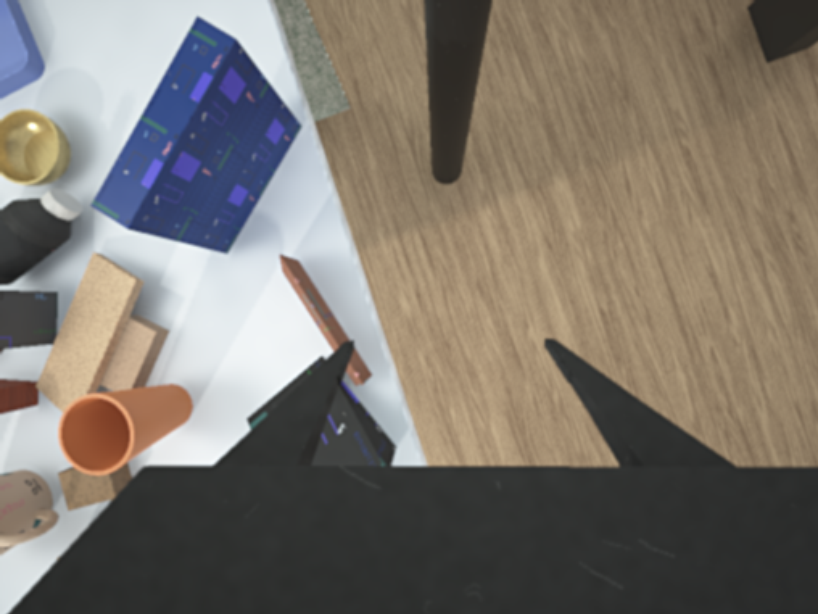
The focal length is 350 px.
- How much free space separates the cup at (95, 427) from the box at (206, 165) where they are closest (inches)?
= 6
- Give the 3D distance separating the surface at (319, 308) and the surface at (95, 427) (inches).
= 10
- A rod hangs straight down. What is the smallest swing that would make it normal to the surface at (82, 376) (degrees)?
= 15
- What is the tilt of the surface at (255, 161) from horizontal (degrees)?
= 90
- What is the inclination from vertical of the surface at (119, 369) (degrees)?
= 90
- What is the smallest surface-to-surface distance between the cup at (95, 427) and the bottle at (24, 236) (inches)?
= 7
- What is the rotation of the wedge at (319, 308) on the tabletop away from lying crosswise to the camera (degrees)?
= 57
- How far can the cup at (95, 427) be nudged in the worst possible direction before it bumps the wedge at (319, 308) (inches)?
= 6
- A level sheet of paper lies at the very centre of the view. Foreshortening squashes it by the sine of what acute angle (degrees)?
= 85
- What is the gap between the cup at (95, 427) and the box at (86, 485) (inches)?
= 2
